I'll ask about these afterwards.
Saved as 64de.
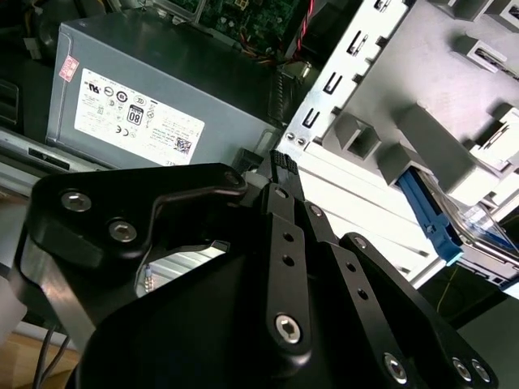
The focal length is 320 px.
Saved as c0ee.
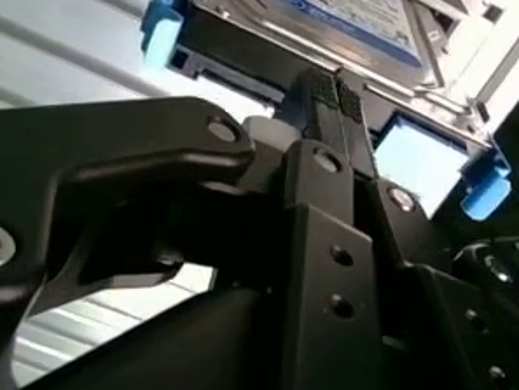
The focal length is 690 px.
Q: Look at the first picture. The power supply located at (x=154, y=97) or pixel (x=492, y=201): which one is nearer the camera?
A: power supply located at (x=154, y=97)
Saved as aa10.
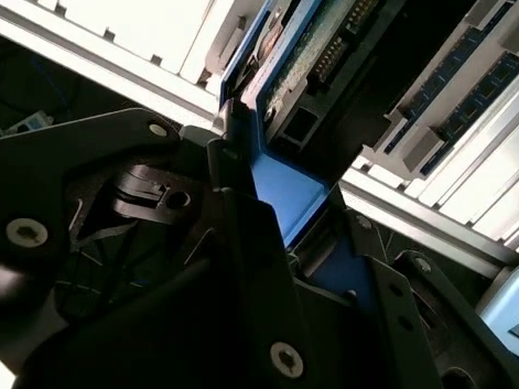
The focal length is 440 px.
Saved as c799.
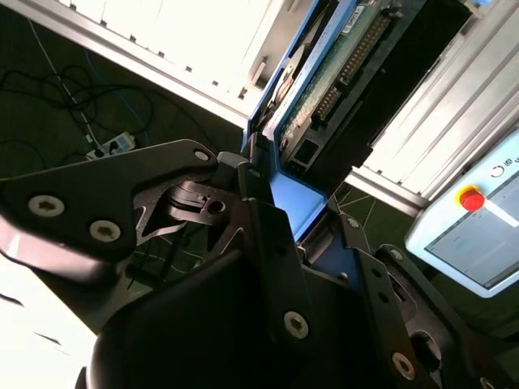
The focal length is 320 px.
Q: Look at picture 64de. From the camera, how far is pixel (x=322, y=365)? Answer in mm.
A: 69
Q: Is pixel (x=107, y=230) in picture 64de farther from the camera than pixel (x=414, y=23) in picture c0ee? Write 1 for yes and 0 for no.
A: 0
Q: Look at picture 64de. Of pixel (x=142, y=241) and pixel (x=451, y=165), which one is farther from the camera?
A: pixel (x=451, y=165)
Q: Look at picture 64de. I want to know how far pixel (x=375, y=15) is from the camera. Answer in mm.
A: 151
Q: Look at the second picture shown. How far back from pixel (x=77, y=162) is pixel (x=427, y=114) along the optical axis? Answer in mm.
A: 114
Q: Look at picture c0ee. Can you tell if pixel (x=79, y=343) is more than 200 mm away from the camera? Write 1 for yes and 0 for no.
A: 1
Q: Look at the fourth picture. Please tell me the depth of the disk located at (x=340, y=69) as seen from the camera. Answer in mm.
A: 117
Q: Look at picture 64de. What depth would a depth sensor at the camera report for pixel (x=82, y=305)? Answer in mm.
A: 64
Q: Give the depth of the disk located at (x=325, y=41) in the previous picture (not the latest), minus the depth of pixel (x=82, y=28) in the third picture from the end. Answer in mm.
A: -238
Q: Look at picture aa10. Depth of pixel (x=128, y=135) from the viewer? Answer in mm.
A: 100
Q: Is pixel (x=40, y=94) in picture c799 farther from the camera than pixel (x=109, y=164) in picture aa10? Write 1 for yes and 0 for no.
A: 1
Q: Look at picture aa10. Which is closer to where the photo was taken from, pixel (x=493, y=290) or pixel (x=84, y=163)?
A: pixel (x=84, y=163)
